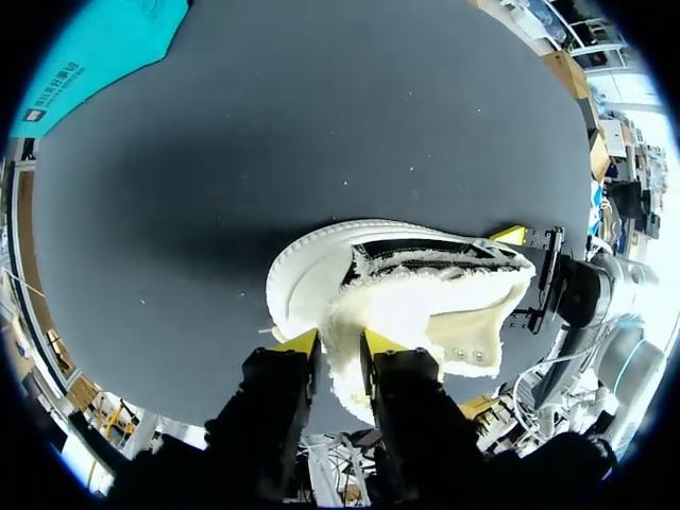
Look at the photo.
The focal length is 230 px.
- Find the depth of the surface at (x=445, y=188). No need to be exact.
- 19 centimetres.
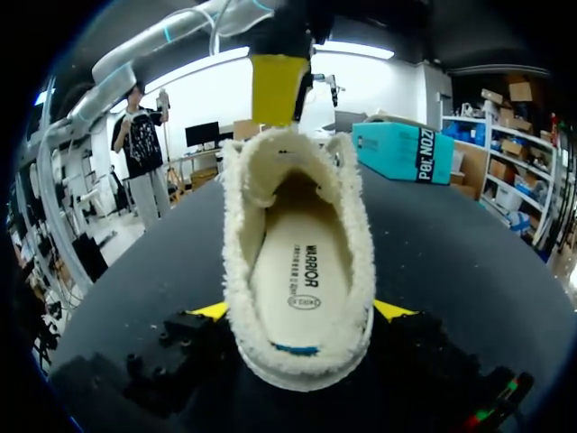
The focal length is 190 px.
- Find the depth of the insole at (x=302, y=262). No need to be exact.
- 12 centimetres.
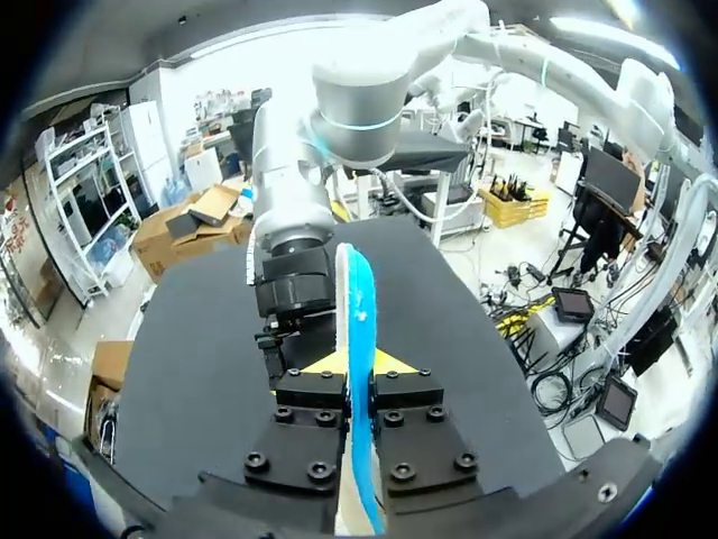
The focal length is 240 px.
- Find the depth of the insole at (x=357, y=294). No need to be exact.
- 9 centimetres.
